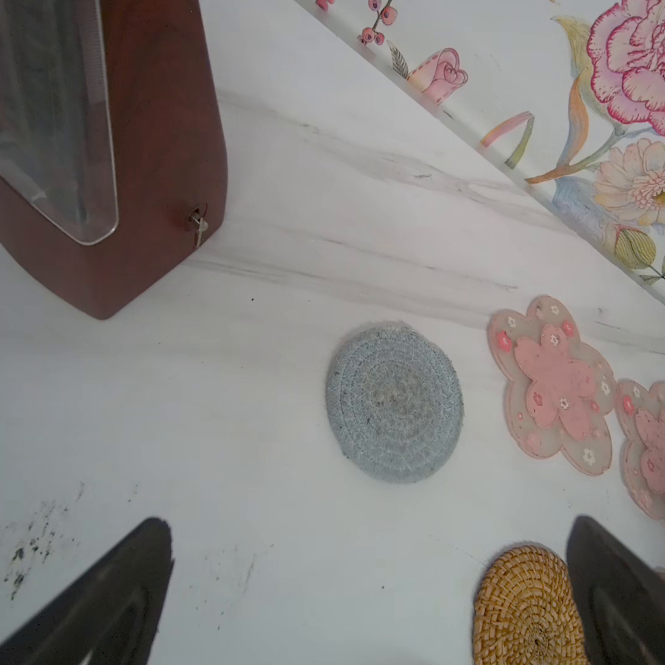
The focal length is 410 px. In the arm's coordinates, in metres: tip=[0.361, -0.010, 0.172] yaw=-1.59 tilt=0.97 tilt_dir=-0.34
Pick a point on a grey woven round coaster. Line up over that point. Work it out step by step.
Grey woven round coaster: pixel (394, 389)
Where the gripper would land: (242, 529)
Gap right in the picture ≈ 0.094 m
Gap up in the picture ≈ 0.082 m
Picture right, in the arm's axes = (cos(yaw), sin(yaw)) = (cos(-1.59), sin(-1.59)) = (-0.019, -1.000)
Picture up, in the arm's axes = (-sin(yaw), cos(yaw)) = (1.000, -0.019)
Move = gap right × picture right + gap up × picture up = 0.094 × (-0.019, -1.000) + 0.082 × (1.000, -0.019) = (0.080, -0.096) m
Goal = tip + move = (0.361, -0.010) + (0.080, -0.096) = (0.441, -0.106) m
Length of the move = √(0.080² + (-0.096)²) = 0.125 m
Lined up before the move (within 0.02 m)? 0.125 ≥ 0.02, so no
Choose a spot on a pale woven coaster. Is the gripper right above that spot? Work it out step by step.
Pale woven coaster: pixel (528, 625)
Where the gripper would land: (242, 529)
Gap right in the picture ≈ 0.195 m
Gap up in the picture ≈ -0.058 m
Picture right, in the arm's axes = (cos(yaw), sin(yaw)) = (cos(-1.59), sin(-1.59)) = (-0.019, -1.000)
Picture up, in the arm's axes = (-sin(yaw), cos(yaw)) = (1.000, -0.019)
Move = gap right × picture right + gap up × picture up = 0.195 × (-0.019, -1.000) + (-0.058) × (1.000, -0.019) = (-0.062, -0.194) m
Goal = tip + move = (0.361, -0.010) + (-0.062, -0.194) = (0.299, -0.204) m
Length of the move = √((-0.062)² + (-0.194)²) = 0.204 m
Lined up (within 0.02 m)? 0.204 ≥ 0.02, so no
